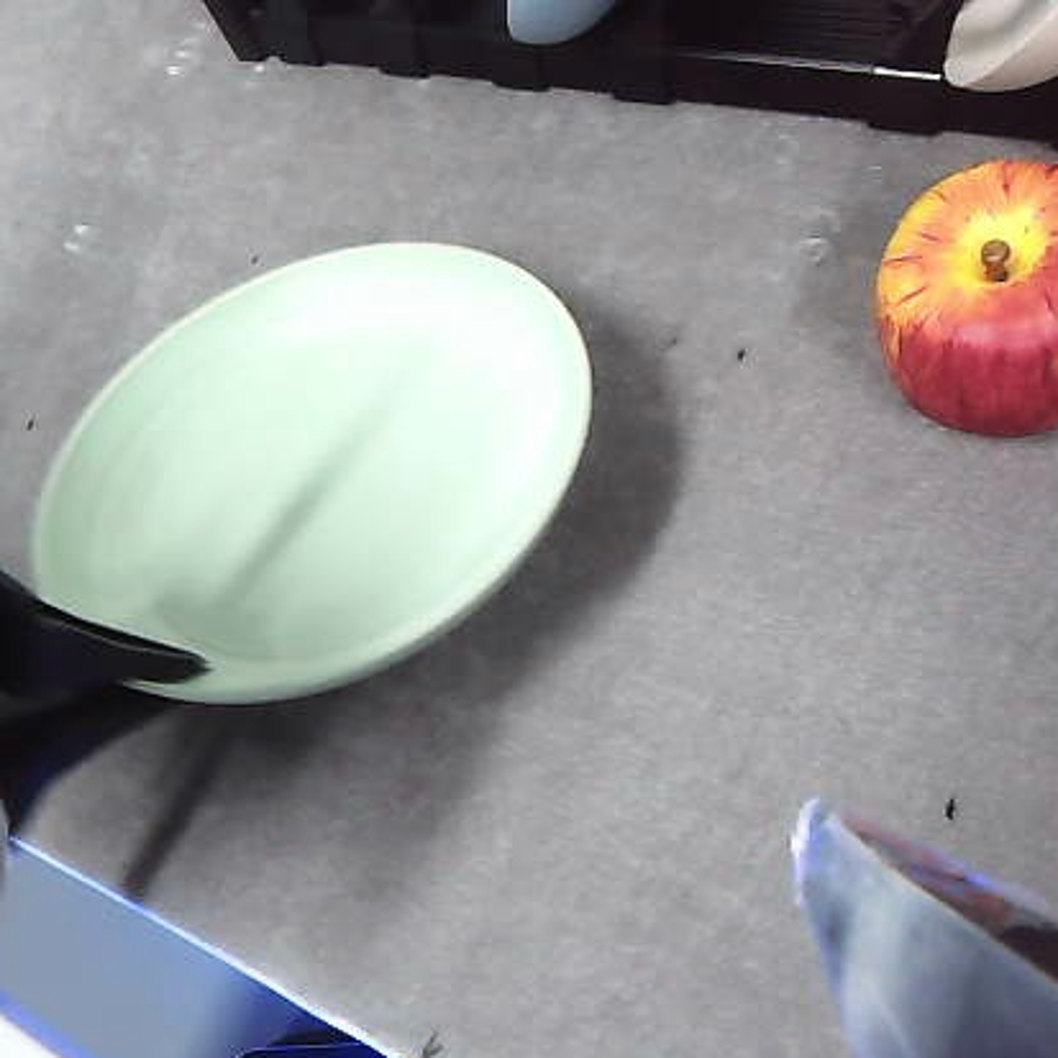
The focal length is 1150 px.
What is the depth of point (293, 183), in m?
0.512
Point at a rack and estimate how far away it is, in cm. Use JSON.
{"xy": [800, 78], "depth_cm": 41.5}
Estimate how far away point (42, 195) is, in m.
0.573
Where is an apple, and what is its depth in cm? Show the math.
Pixel: (1010, 293)
Opposite edges: (1011, 160), (1011, 436)
Size in pixels = 436 - 160 = 276 px
True size ≈ 7.5 cm
Distance from the camera = focal length × true size / size in pixels = 1150 × 7.5 / 276 = 31.2 cm
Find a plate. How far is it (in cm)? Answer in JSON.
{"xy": [326, 462], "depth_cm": 44.3}
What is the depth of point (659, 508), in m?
0.386
